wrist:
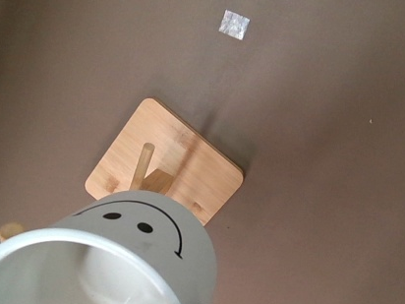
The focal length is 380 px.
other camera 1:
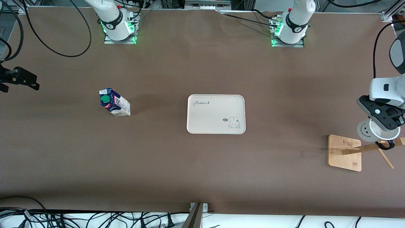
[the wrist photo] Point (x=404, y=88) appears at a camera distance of 426 mm.
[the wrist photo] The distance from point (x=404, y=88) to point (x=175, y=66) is 265 mm.
